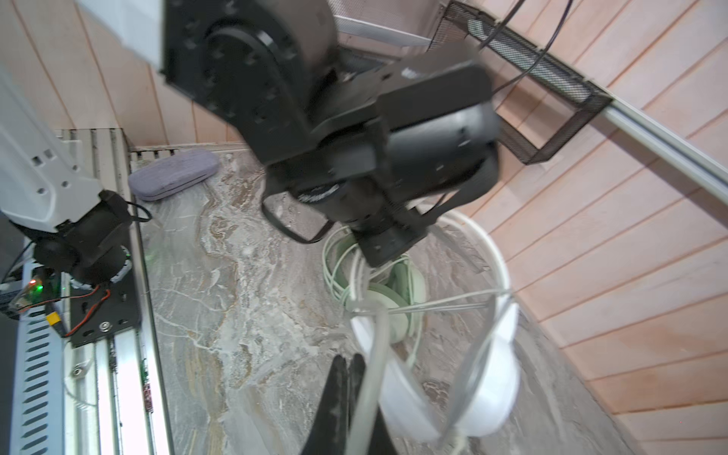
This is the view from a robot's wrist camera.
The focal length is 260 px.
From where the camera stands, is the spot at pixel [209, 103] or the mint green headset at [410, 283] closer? spot at pixel [209, 103]
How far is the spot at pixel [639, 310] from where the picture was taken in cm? 49.4
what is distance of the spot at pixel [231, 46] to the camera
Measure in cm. 10.6
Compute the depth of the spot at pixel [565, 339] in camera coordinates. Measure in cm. 59.8
